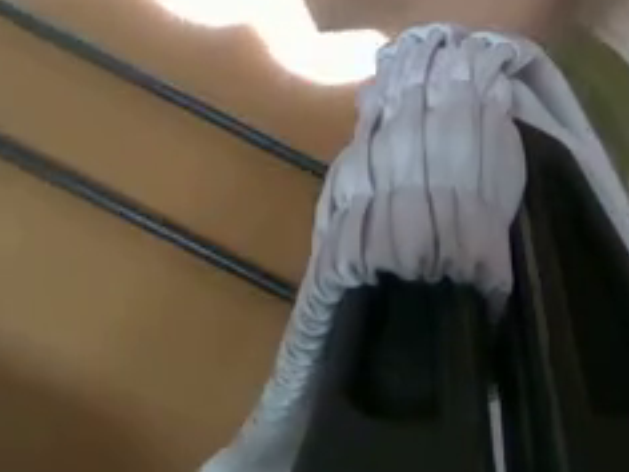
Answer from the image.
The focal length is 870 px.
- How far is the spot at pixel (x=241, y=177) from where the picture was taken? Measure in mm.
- 937 millimetres.
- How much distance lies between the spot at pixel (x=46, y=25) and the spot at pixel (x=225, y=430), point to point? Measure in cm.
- 48.4 centimetres.
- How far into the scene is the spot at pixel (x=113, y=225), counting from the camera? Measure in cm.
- 88.7 centimetres.
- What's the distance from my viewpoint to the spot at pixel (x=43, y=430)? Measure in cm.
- 79.3 centimetres.
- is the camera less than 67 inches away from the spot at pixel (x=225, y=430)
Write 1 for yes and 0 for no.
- 1
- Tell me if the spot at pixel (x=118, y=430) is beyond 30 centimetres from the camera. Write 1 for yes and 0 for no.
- 1
